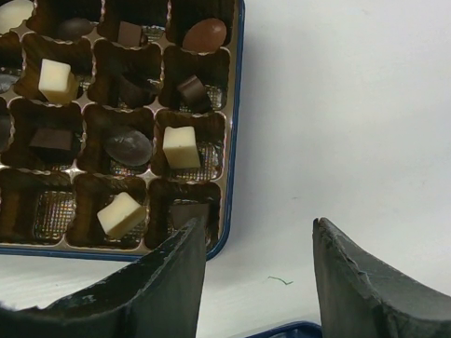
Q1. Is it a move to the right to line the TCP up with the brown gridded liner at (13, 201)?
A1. No

